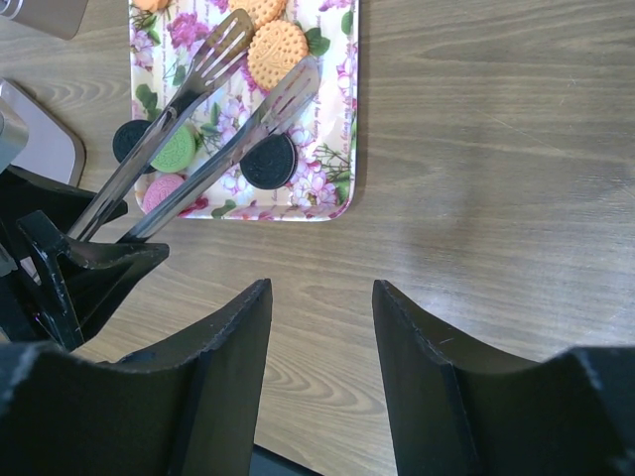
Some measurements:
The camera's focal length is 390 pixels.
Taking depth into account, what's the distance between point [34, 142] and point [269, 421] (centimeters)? 40.5
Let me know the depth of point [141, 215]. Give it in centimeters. 37.4
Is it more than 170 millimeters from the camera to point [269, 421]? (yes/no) yes
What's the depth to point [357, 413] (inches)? 11.3
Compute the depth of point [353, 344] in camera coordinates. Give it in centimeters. 28.4
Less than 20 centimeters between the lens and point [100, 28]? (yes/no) no
